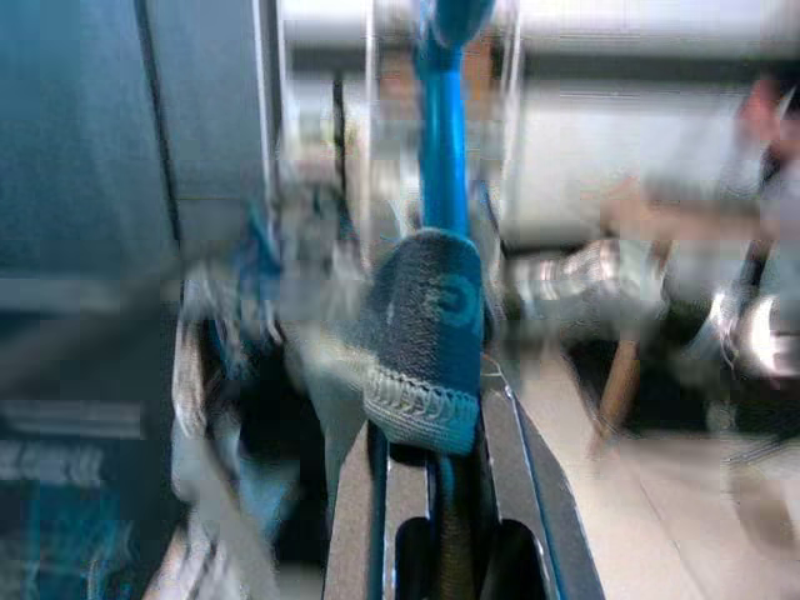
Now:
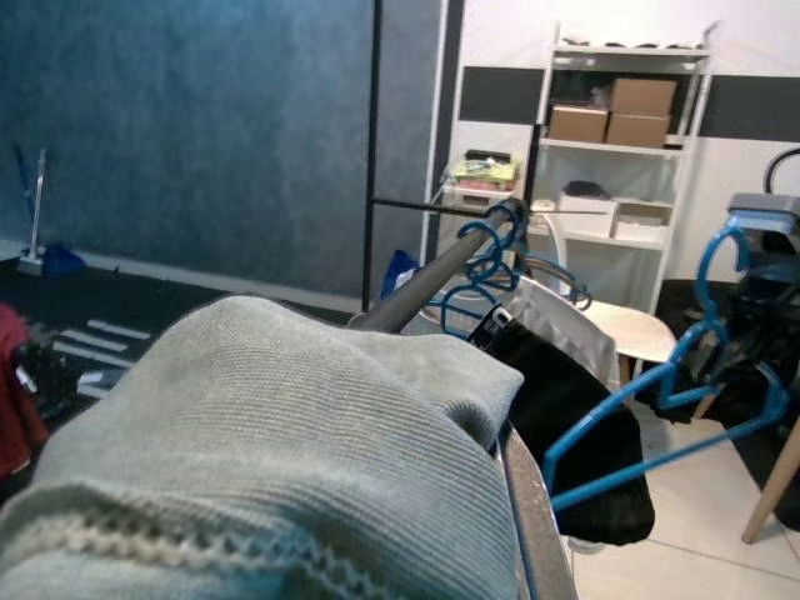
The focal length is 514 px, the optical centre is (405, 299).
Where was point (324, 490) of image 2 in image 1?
moved
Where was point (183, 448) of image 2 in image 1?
moved
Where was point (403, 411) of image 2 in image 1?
moved
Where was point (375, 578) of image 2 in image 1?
moved
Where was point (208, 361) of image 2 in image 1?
moved
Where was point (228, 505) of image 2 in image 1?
moved
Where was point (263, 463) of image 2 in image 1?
moved
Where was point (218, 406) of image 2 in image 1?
moved
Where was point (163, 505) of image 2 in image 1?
moved
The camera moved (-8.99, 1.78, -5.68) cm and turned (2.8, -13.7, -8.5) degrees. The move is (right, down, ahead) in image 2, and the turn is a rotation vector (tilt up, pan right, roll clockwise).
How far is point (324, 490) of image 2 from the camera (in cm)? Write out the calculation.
In image 1: it moved, so can't triangulate
Depth ≈ 8.1 cm
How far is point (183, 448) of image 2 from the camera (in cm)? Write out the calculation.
In image 1: it moved, so can't triangulate
Depth ≈ 8.6 cm
